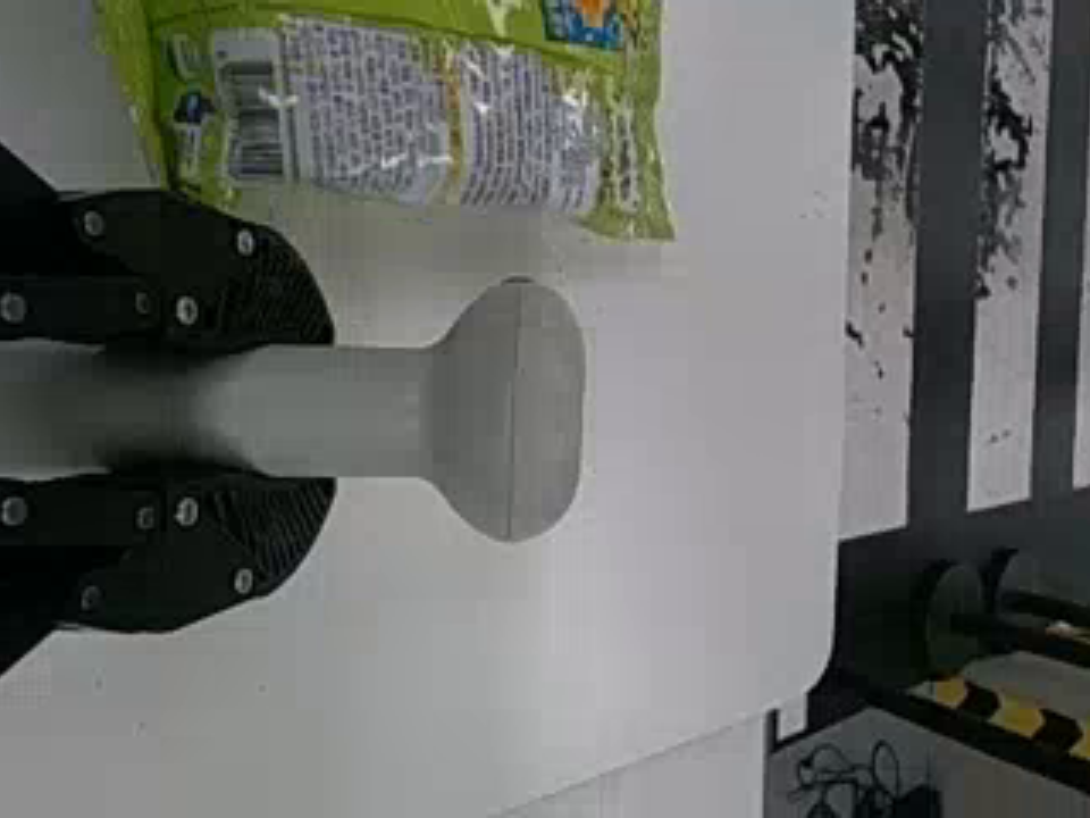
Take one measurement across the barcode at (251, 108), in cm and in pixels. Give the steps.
Real span ≈ 3.3 cm
Endpoints: (247, 64), (259, 179)
Span in the image = √((259 - 247)² + (179 - 64)²) = 116 px
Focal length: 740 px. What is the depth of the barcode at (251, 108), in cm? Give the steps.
Depth = focal length × real span / span in the image = 740 × 3.3 / 116 = 21.1 cm
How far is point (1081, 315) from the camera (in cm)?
248.7
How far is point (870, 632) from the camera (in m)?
1.85
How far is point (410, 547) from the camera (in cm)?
31.3
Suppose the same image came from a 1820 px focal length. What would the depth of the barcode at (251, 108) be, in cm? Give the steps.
Depth = focal length × real span / span in the image = 1820 × 3.3 / 116 = 51.8 cm
